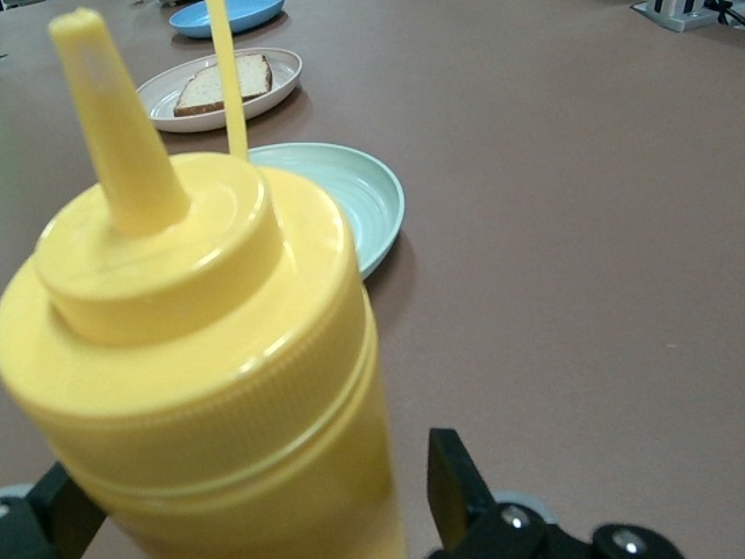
Input: If I jog the gripper right, will it be heading away from the plate at column 366, row 188?
Output: No.
Input: Would the yellow squeeze bottle remain out of reach after the fingertips travel 20 cm straight toward it?
Output: No.
Input: To be placed on the plate at column 366, row 188, does the yellow squeeze bottle have to go down or up in the frame?
Output: Up.
Input: If someone dragged the yellow squeeze bottle to the plate at column 366, row 188, would that drag bring the object closer to the camera or farther from it?
Output: Farther.
